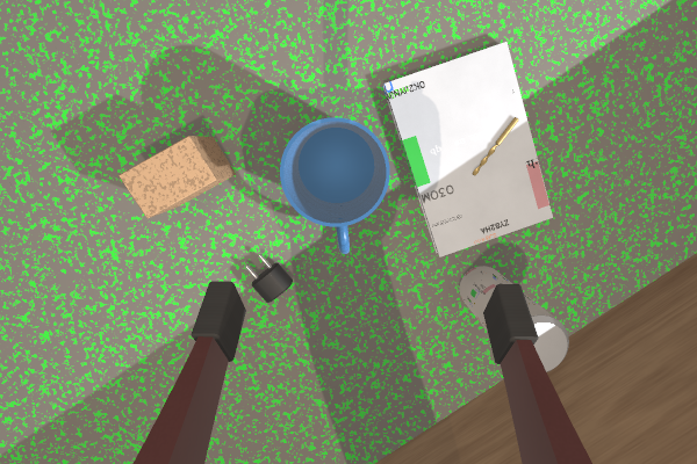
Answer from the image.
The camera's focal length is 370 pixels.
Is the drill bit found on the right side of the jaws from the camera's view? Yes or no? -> yes
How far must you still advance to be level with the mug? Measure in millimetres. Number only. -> 236
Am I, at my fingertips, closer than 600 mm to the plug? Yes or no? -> yes
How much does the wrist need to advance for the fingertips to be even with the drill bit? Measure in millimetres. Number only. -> 253
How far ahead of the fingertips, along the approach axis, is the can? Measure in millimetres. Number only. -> 73
